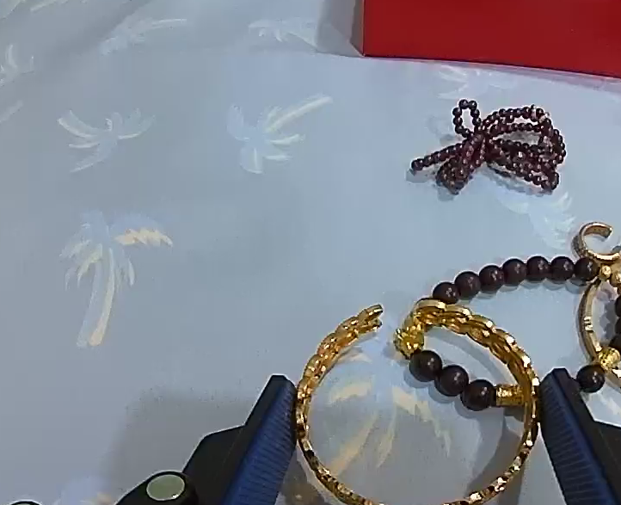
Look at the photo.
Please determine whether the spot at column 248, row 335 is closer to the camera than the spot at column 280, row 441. no
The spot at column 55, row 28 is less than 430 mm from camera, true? yes
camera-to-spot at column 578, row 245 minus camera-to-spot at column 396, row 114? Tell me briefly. -52 mm.
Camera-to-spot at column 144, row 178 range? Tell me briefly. Looks like 197 mm.
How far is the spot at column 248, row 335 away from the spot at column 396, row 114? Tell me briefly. Roughly 115 mm.
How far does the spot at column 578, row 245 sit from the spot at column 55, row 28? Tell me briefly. They're about 329 mm apart.
